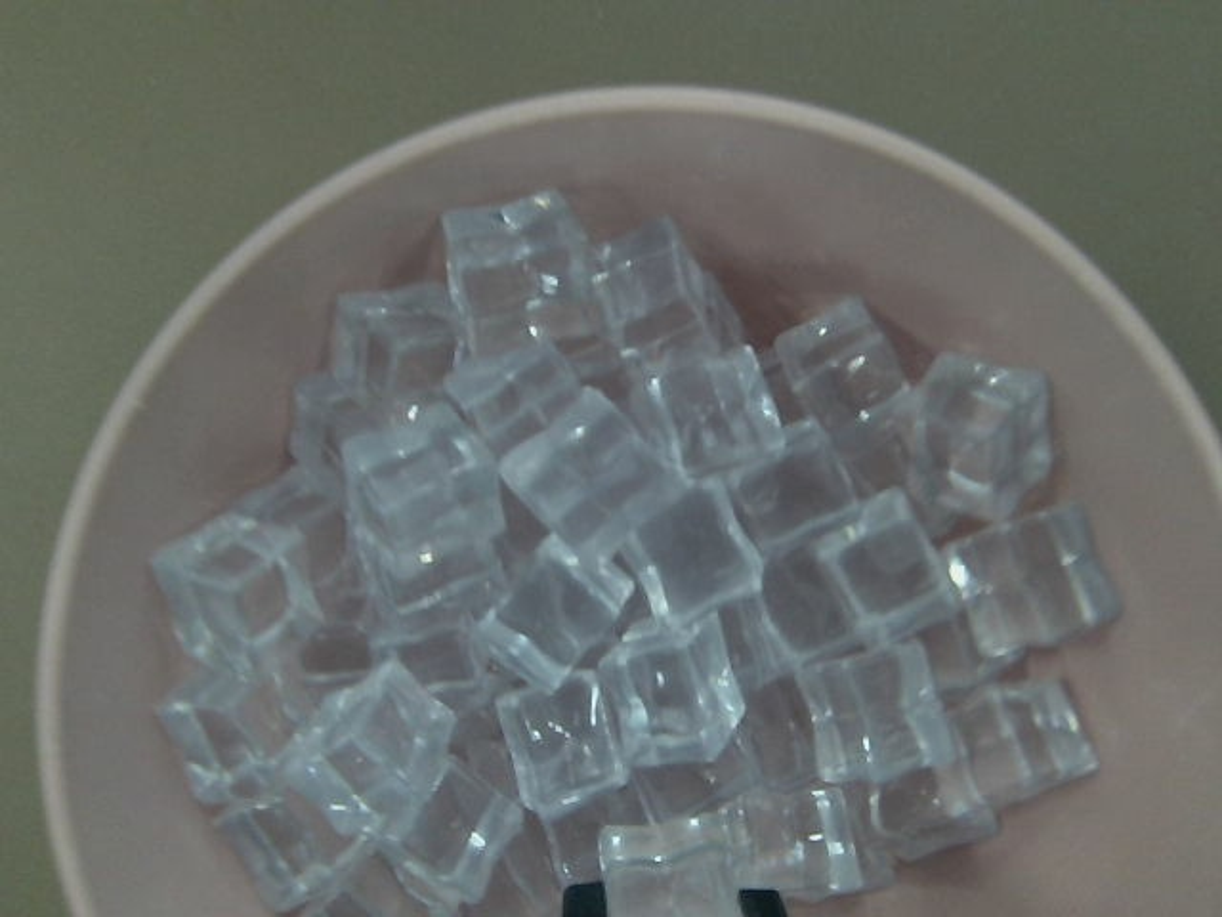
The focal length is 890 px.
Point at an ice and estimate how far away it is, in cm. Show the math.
Position in the image: (562, 740)
Endpoints: (545, 693), (581, 803)
Apparent span = √((581 − 545)² + (803 − 693)²) = 116 px
True span ≈ 2.3 cm
Distance = focal length × true span / apparent span = 890 × 2.3 / 116 = 17.6 cm
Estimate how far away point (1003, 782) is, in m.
0.18
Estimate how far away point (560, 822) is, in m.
0.18
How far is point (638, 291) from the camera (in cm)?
17.6
